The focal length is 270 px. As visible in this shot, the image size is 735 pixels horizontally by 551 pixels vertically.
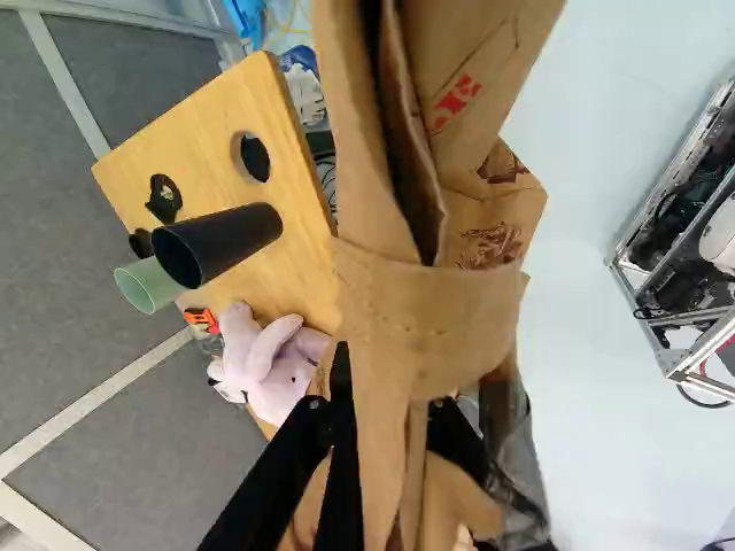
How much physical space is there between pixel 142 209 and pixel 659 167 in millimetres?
1338

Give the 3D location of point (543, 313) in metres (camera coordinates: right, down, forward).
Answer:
(0.653, 0.108, 1.084)

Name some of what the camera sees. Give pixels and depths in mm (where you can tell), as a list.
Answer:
- black cup (218, 243): 362 mm
- green cup (146, 285): 431 mm
- bag (425, 327)

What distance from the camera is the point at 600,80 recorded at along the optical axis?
719 millimetres

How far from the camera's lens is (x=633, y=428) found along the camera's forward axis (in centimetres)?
116.4

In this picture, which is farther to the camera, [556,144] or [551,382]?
[551,382]

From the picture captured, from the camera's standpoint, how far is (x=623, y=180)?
79.8 centimetres

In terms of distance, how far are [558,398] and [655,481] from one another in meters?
0.634

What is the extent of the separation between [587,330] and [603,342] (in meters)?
0.079

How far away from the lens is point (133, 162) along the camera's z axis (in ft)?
1.794

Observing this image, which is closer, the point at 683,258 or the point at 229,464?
the point at 683,258

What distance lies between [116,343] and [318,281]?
1.987 feet

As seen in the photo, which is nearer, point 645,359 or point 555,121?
point 555,121

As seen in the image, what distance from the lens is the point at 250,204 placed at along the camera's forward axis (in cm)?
44.6

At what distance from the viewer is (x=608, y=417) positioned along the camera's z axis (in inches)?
46.71

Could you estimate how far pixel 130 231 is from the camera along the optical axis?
67.9cm

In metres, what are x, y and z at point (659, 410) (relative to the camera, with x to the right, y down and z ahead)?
(1.133, 0.499, 1.078)

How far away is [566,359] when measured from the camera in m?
1.137
